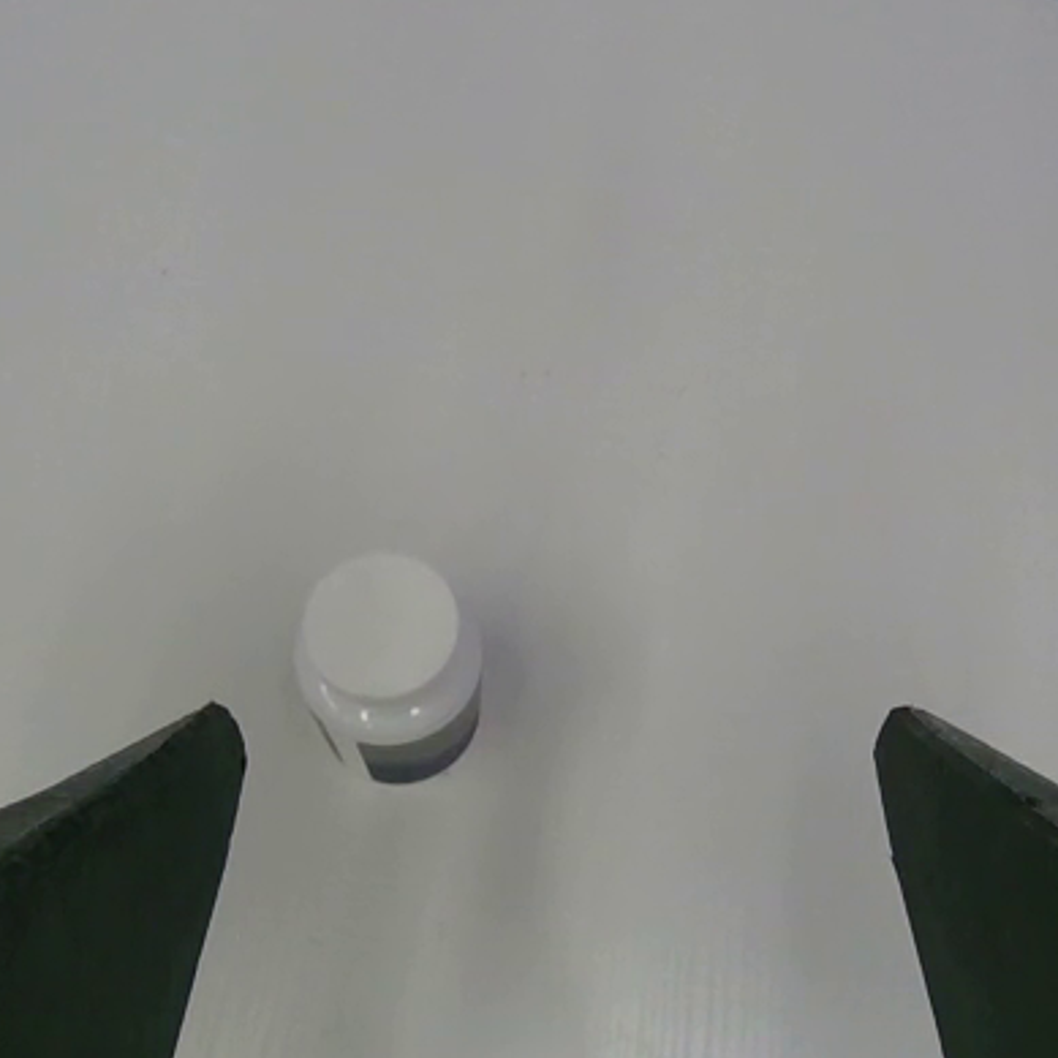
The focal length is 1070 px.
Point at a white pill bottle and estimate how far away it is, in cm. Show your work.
Position in the image: (390, 659)
Edges: (297, 667), (480, 667)
Span in the image = 480 - 297 = 183 px
Real span ≈ 4.6 cm
Distance = focal length × real span / span in the image = 1070 × 4.6 / 183 = 26.9 cm
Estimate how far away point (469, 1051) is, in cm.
31.3
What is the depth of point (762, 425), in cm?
39.8
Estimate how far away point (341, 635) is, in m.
0.264
